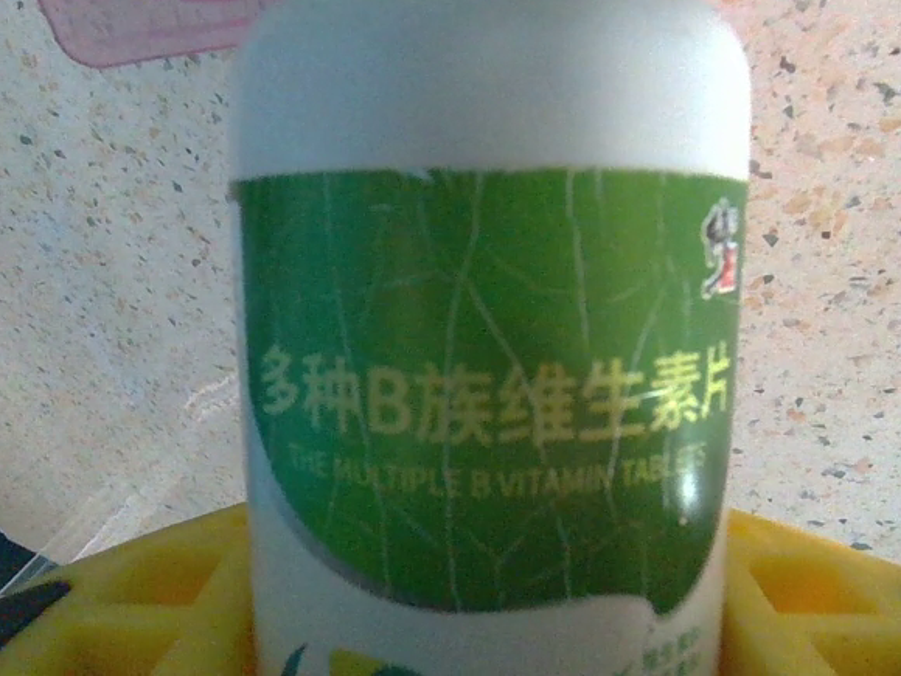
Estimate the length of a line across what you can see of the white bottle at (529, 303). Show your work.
Real size ≈ 4.6 cm
Endpoints: (240, 303), (737, 303)
Size in the image = 737 − 240 = 497 px
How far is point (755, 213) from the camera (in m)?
0.11
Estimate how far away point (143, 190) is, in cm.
16.5
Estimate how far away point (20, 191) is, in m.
0.19
